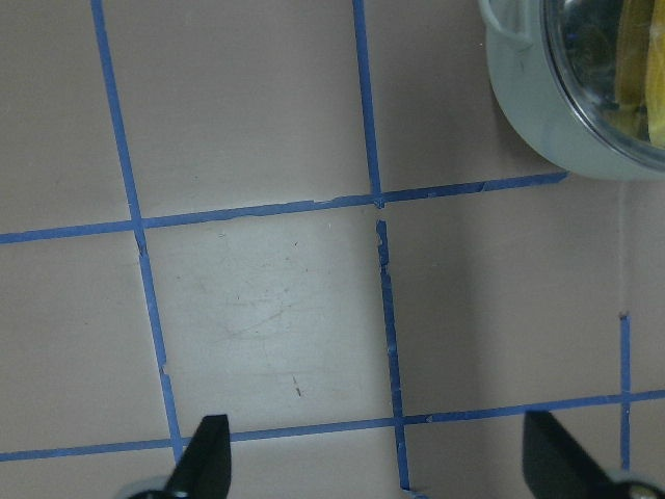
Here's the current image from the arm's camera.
Determine the axial distance between the fingertips and the lid.
Answer:
26.1 centimetres
Report the horizontal and vertical correction that brings the gripper in line with the lid.
Answer:
Right: 21.4 centimetres and up: 20.4 centimetres
